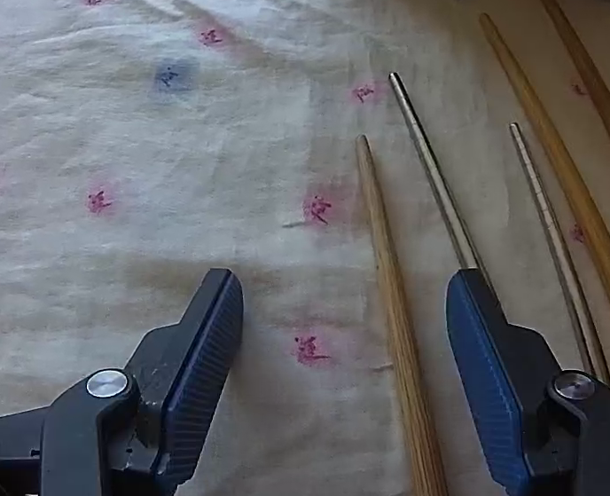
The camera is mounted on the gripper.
distance from camera to the point at <499, 350> = 3 inches
distance from camera to the point at <228, 105> = 6 inches
the point at <299, 24> distance from lens = 7 inches
